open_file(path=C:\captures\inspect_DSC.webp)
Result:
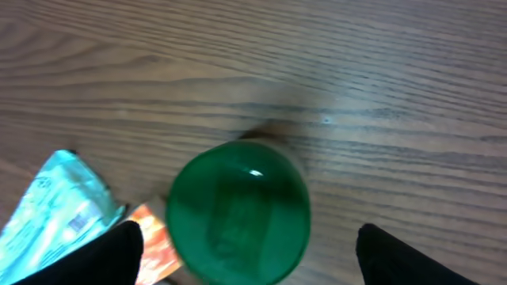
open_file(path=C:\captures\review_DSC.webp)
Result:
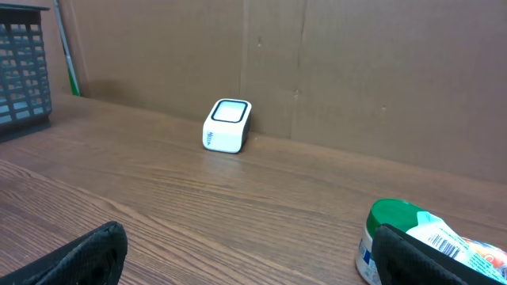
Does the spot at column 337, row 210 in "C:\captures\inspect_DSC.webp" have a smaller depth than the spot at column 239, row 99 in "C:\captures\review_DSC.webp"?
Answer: Yes.
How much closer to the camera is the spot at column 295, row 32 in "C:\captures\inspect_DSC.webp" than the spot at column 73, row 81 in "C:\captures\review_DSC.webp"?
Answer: 79.5 cm.
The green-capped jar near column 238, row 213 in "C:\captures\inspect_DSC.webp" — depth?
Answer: 10.5 cm.
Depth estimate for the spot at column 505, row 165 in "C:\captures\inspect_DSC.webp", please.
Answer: 16.4 cm.
